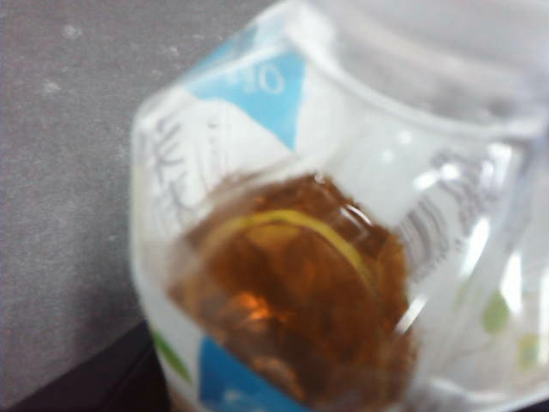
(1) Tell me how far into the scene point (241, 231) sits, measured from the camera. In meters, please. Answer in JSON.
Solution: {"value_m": 0.231}
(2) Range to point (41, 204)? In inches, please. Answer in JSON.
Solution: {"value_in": 9.3}
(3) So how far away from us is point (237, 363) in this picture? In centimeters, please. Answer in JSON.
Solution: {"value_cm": 9.6}
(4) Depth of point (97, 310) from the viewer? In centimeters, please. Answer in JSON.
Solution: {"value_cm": 20.6}
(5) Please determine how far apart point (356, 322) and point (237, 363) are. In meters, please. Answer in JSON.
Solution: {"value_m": 0.082}
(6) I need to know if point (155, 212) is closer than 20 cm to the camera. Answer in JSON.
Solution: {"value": false}
